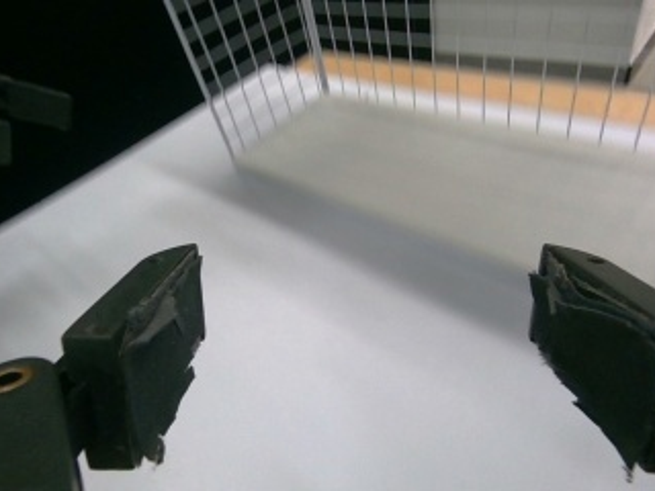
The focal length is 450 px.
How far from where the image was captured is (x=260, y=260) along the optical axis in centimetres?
37.5

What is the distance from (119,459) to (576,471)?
22.9 cm

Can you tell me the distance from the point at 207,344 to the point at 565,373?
0.912 ft

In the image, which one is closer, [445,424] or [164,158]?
[445,424]

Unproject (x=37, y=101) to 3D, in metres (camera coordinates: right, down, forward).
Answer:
(-0.195, -0.098, 0.299)

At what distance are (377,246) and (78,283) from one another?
27.1cm

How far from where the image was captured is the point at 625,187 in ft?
1.09

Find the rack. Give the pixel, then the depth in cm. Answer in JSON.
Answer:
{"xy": [467, 154], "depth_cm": 40.2}

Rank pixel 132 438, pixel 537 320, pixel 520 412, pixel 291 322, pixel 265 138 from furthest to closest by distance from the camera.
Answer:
pixel 265 138, pixel 291 322, pixel 520 412, pixel 537 320, pixel 132 438

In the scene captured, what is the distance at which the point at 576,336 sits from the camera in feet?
0.26

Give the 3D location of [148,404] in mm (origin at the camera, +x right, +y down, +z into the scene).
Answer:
(-29, 25, 71)

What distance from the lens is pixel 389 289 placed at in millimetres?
325

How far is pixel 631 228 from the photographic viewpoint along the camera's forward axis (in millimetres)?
304

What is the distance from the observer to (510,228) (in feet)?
1.07

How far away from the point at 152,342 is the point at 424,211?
31.1 centimetres

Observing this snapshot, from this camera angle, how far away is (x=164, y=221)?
1.452 feet

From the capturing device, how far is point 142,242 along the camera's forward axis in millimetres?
426

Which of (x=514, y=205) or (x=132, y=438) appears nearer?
(x=132, y=438)
